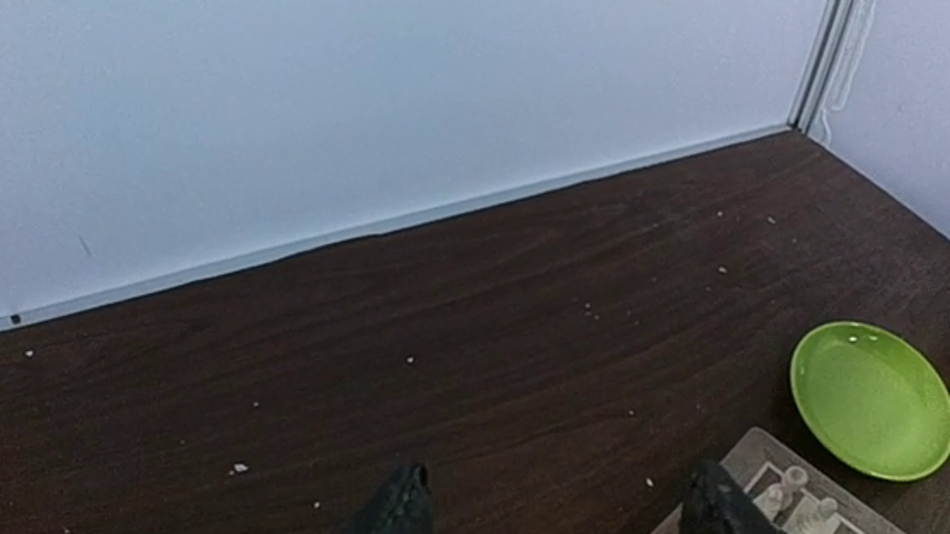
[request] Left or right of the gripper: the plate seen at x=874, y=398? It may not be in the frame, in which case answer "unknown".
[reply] right
